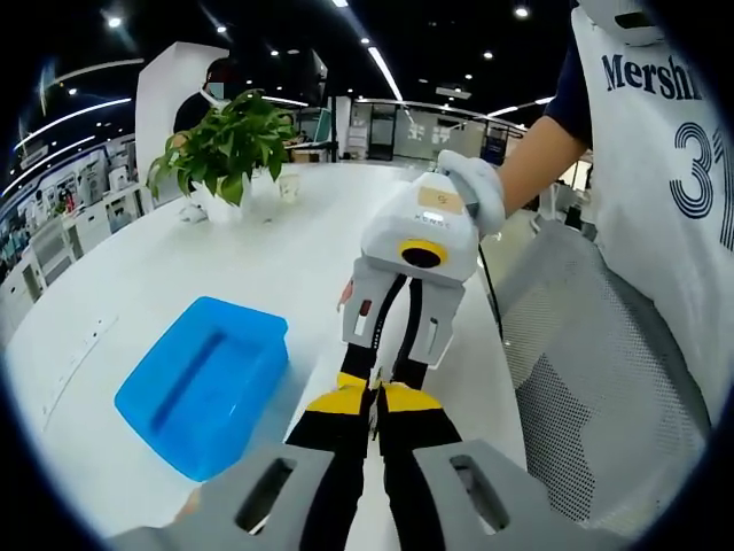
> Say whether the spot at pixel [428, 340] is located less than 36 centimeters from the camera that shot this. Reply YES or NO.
YES
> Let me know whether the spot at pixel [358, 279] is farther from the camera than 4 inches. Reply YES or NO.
YES
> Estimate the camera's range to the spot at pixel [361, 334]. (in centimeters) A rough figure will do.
~17 centimeters
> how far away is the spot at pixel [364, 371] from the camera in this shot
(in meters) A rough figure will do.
~0.16 meters
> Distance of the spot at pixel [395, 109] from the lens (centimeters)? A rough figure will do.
~489 centimeters
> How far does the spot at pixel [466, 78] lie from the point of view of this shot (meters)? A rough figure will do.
~3.27 meters
